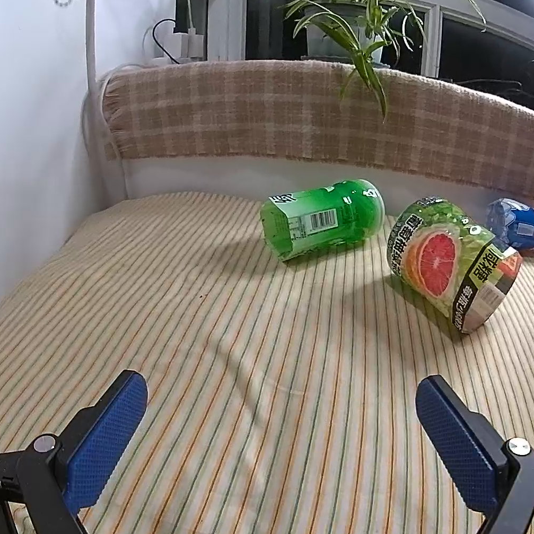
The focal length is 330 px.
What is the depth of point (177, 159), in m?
0.434
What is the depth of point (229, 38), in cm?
87.6
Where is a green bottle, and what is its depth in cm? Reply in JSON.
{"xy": [343, 212], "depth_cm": 30.7}
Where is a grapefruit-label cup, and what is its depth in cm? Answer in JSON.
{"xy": [440, 253], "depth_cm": 22.5}
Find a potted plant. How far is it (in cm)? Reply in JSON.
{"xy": [349, 11], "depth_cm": 36.3}
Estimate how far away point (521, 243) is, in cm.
34.4
